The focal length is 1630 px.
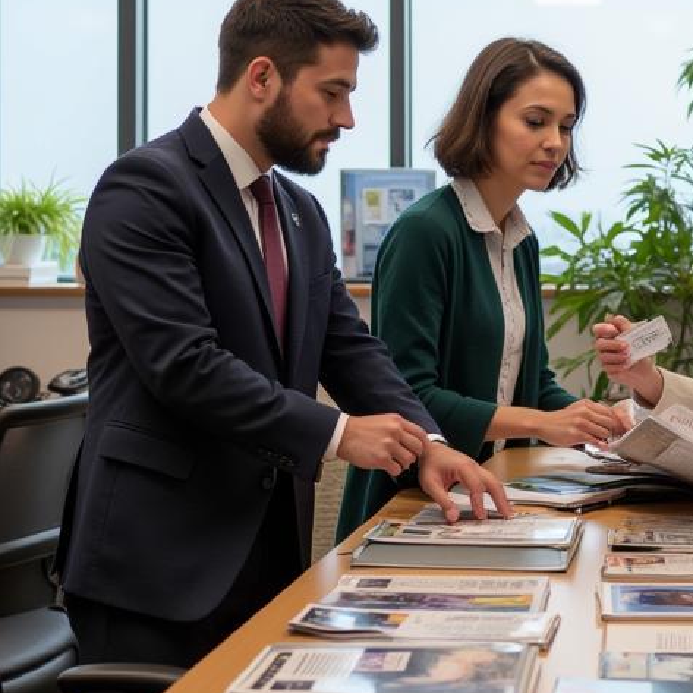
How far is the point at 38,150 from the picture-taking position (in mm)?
6374

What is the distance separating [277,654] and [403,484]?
106cm

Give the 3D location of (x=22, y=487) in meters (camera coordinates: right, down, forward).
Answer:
(-0.70, 0.30, 3.66)

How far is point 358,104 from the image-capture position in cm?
619

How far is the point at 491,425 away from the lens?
2.62m

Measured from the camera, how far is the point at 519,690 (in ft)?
5.03

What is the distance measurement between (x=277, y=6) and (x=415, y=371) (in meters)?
0.67

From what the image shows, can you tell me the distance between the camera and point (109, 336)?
2.25m

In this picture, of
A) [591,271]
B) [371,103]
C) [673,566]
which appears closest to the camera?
[673,566]

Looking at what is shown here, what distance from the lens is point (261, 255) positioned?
2.32 metres

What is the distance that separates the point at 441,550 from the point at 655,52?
14.2ft

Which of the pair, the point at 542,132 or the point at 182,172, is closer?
the point at 182,172

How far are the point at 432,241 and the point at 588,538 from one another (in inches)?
24.0

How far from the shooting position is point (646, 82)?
20.1 ft

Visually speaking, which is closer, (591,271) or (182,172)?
(182,172)

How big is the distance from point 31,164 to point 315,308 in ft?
13.6

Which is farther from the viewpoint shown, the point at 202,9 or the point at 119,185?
the point at 202,9

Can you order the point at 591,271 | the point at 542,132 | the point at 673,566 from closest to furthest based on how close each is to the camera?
the point at 673,566 → the point at 542,132 → the point at 591,271

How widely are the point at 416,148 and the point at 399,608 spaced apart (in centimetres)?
448

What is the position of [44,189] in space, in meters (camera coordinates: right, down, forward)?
(-1.16, -0.60, 6.35)

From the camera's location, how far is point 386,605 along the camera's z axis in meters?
1.88

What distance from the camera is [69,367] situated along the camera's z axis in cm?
596

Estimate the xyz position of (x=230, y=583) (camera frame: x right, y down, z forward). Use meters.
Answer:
(-0.15, 0.31, 2.22)
